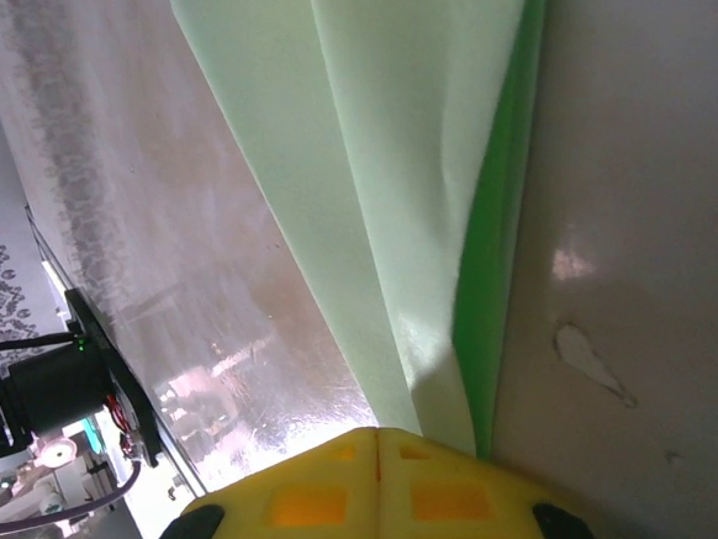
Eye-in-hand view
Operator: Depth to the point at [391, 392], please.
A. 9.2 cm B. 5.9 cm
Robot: A
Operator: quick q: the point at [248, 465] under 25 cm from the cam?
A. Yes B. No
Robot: A
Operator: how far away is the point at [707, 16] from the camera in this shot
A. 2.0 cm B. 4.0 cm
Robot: B
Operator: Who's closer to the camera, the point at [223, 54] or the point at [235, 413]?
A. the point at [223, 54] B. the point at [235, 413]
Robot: A
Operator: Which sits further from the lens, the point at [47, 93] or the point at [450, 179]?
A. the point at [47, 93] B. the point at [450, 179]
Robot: A
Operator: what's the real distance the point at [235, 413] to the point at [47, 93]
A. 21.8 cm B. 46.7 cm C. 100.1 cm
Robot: A
